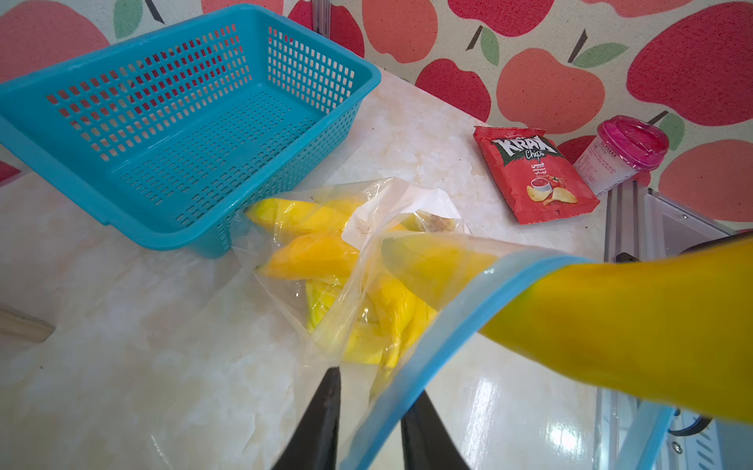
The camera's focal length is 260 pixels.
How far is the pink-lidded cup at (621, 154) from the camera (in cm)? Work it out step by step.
Actual size: about 9.1 cm
Opposite edges: (606, 120), (632, 176)
Size in pixels = sqrt((632 - 606)^2 + (176 - 120)^2) = 62 px
Depth = focal length * actual size / size in pixels = 260 * 9.1 / 62 = 38.2 cm
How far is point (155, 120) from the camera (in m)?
0.36
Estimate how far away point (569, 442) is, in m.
0.27
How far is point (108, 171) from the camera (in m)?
0.34
